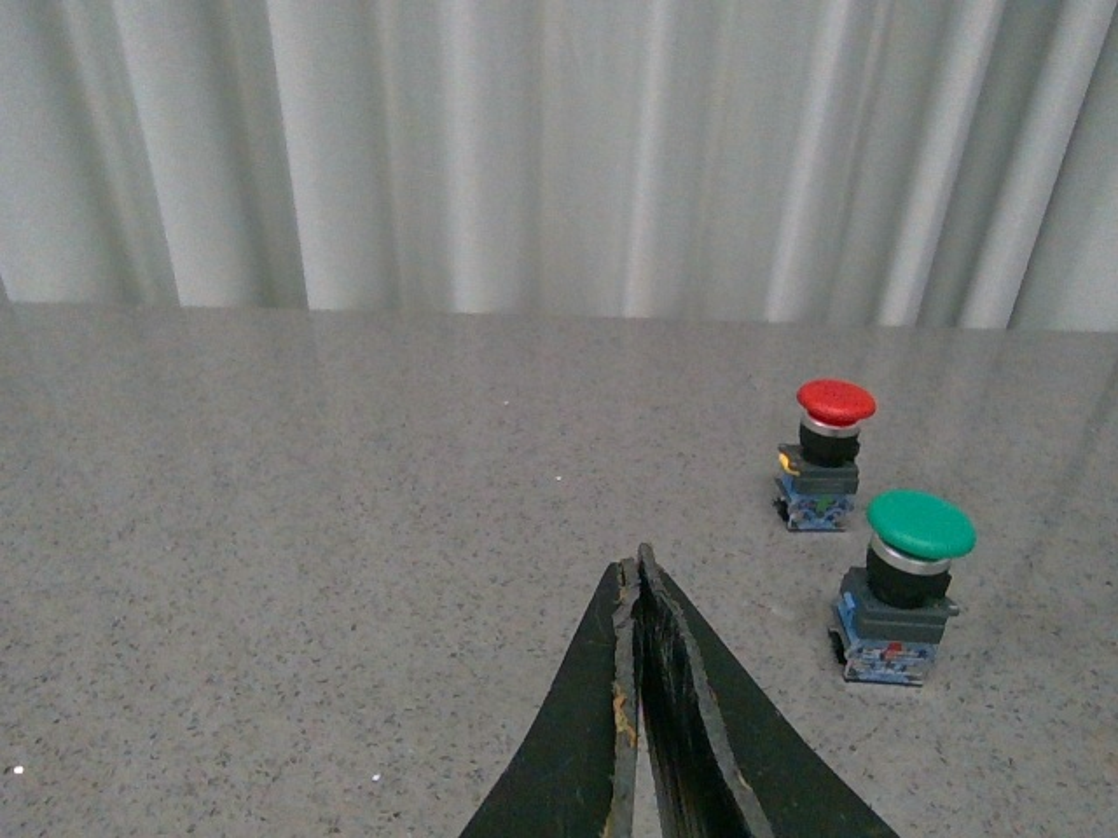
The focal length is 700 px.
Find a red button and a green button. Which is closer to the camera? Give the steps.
Red button: pixel (835, 402), depth ~ 33.6 cm
Green button: pixel (921, 524), depth ~ 24.9 cm
Depths: 24.9 < 33.6
Closer to the camera: green button
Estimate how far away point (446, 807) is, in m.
0.228
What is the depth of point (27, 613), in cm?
30.0
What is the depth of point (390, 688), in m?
0.270
